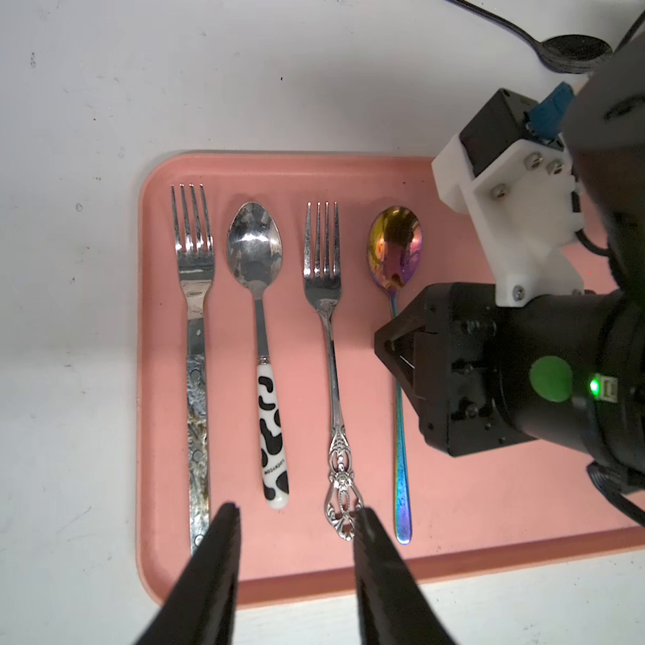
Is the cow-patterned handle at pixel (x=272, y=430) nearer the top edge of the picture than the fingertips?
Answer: yes
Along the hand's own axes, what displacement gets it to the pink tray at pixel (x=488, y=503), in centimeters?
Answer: right 13.0cm, down 13.4cm, forward 10.5cm
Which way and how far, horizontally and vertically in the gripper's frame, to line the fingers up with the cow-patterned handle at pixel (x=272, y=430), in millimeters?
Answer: left 18mm, down 74mm
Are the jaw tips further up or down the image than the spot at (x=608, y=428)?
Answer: down
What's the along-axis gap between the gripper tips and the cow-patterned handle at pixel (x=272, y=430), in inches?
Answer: approximately 4.3in
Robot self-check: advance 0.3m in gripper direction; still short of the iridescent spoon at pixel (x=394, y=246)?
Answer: no
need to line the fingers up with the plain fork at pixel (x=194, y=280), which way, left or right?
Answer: left
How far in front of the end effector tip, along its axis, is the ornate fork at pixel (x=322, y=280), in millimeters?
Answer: approximately 176mm
